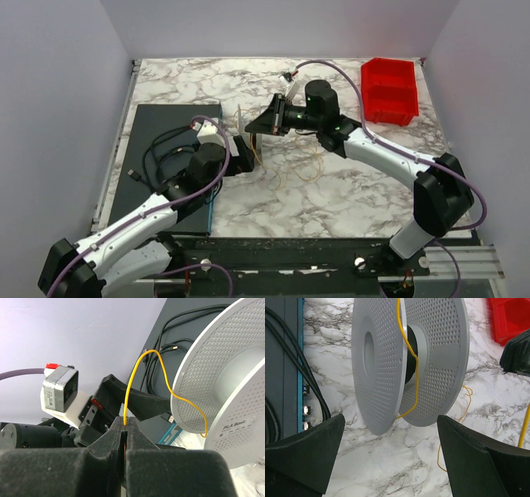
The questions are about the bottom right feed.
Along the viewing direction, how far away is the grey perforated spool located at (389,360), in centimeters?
Measured from the camera, the grey perforated spool located at (389,360) is 13.8 centimeters away.

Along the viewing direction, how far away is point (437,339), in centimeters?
Measured from the camera, point (437,339) is 17.3 centimeters away.

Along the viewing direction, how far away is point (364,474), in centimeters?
Measured from the camera, point (364,474) is 26.6 centimeters away.

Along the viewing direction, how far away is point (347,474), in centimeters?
Measured from the camera, point (347,474) is 25.6 centimeters away.

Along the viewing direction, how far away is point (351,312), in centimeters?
Measured from the camera, point (351,312) is 31.6 centimeters away.

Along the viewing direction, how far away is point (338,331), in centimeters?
Measured from the camera, point (338,331) is 29.8 centimeters away.

